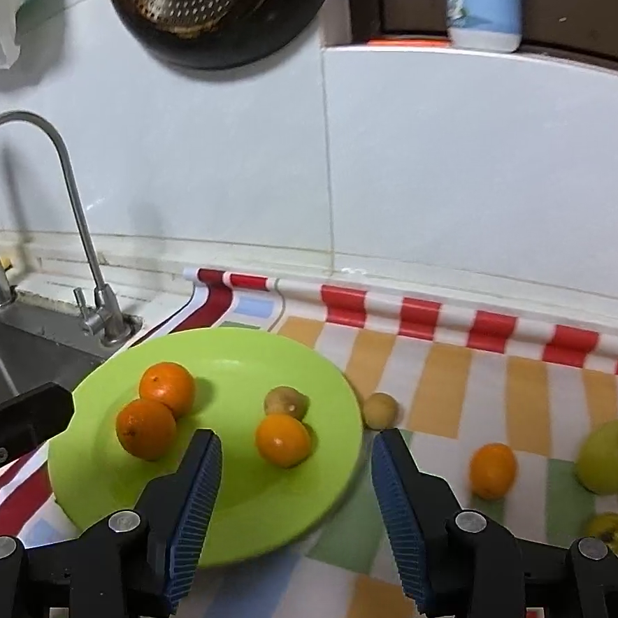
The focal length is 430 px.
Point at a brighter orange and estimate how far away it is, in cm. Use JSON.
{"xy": [284, 441], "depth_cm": 25.9}
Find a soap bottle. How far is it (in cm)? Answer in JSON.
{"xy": [470, 12], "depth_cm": 24.1}
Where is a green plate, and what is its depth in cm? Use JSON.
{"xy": [264, 504], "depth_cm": 24.0}
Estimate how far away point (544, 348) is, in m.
0.333
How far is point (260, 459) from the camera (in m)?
0.275
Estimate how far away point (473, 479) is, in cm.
23.8
